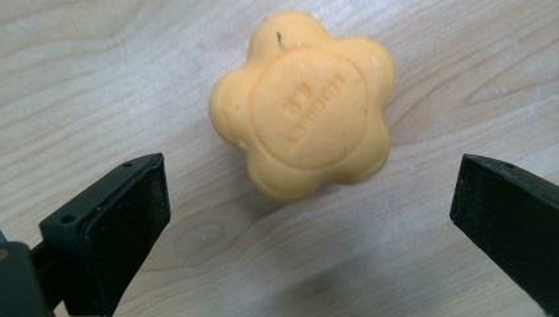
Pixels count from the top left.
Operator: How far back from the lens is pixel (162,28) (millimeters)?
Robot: Roughly 120 millimeters.
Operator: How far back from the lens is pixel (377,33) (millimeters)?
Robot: Roughly 121 millimeters.
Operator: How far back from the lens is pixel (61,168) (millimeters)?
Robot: Roughly 127 millimeters.
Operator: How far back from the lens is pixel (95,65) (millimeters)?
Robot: Roughly 122 millimeters.
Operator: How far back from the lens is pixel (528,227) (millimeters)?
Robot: Roughly 66 millimeters.
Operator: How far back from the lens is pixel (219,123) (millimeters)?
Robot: Roughly 95 millimeters.
